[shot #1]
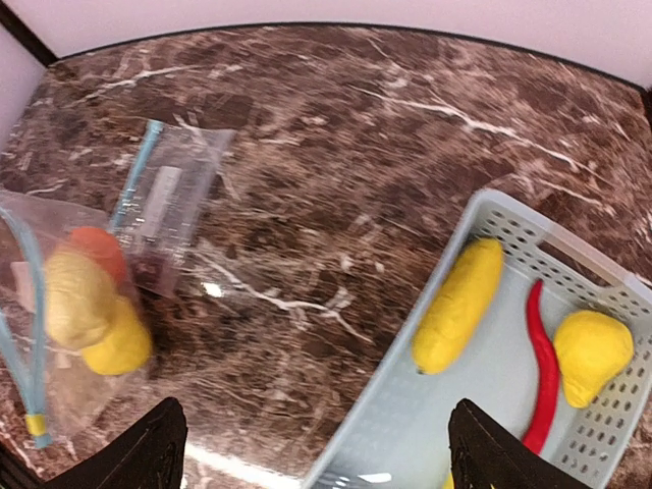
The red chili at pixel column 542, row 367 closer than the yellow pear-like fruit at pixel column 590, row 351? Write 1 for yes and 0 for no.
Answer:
0
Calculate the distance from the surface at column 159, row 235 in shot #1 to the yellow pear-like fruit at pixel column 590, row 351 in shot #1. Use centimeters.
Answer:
43.1 cm
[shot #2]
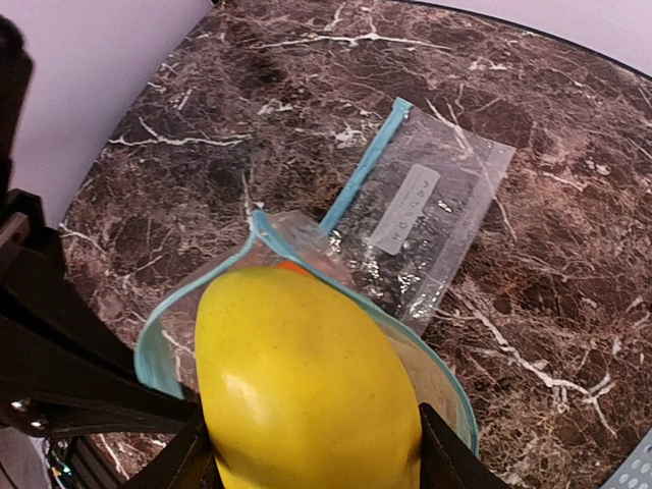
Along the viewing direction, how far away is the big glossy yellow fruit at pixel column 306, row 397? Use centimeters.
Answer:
6.6 cm
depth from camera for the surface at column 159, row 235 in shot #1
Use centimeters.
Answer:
36.2 cm
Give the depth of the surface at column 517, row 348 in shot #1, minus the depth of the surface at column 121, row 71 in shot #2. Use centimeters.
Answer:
-22.3 cm
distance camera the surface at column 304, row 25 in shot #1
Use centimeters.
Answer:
42.7 cm
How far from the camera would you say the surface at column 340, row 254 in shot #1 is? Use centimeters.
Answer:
32.5 cm
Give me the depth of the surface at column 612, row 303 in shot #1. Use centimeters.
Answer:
22.3 cm
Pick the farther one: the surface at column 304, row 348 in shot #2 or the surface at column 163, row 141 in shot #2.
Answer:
The surface at column 163, row 141 in shot #2
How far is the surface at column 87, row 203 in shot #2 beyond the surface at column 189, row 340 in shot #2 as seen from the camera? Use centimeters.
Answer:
13.0 cm
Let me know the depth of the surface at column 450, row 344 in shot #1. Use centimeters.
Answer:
24.3 cm
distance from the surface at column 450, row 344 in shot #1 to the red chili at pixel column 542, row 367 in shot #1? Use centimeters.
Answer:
10.2 cm
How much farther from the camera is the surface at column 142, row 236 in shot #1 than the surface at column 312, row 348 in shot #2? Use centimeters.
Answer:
29.6 cm
